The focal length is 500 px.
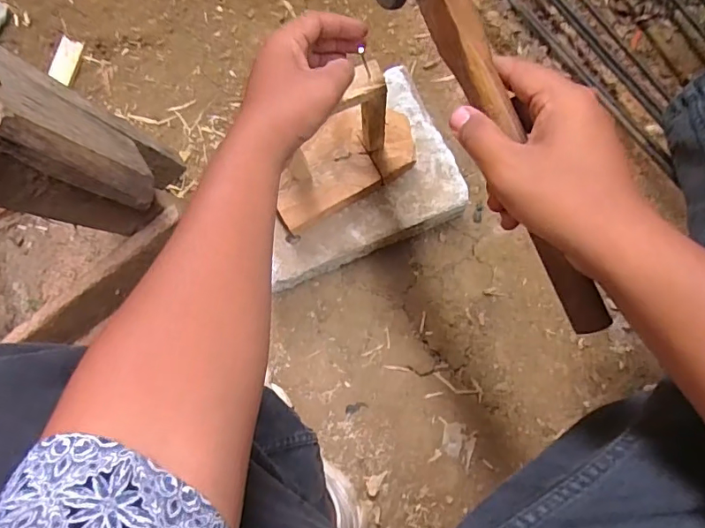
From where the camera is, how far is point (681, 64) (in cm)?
66.4

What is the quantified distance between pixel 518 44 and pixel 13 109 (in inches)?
24.05

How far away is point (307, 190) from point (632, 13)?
510mm

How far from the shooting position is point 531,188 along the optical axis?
0.268 metres

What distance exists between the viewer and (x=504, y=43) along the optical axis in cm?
69.7

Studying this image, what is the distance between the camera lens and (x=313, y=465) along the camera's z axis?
54.0 cm

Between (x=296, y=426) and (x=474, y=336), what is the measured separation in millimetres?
250

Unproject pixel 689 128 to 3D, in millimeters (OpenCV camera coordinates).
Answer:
(340, -137, 506)

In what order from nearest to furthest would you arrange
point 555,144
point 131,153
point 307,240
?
point 555,144
point 131,153
point 307,240

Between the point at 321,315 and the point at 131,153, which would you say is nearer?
the point at 131,153

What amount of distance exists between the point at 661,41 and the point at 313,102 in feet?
1.869

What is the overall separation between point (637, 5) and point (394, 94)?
1.213 feet

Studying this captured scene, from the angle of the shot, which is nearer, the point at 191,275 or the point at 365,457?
the point at 191,275

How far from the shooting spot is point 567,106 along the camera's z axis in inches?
10.78

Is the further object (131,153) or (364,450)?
(364,450)

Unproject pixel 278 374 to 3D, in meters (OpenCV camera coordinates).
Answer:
(-0.097, 0.146, 0.660)

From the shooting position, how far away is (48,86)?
0.454 metres

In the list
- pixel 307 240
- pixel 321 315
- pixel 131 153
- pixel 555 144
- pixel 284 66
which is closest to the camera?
pixel 555 144

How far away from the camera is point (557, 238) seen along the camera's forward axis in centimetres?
26.8

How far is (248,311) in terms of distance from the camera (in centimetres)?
27.9

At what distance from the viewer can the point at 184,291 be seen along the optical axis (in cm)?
25.9

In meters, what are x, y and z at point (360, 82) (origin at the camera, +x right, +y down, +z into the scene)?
(0.007, -0.160, 0.443)

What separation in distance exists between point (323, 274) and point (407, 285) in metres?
0.113
